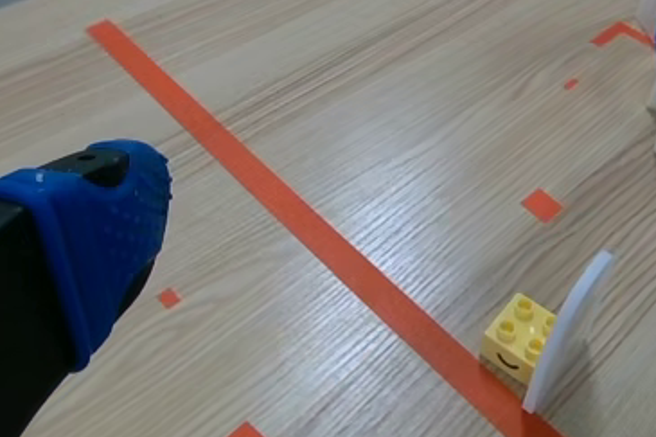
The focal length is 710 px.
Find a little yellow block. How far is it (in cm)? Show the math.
Pixel: (518, 335)
Edges: (500, 368), (538, 305)
Size in the image = √((538 − 500)² + (368 − 305)²) = 74 px
Actual size ≈ 3.6 cm
Depth = focal length × actual size ÷ size in the image = 710 × 3.6 ÷ 74 = 34.5 cm
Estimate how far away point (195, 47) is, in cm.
50.8
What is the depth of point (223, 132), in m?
0.45
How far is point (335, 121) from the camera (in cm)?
46.5
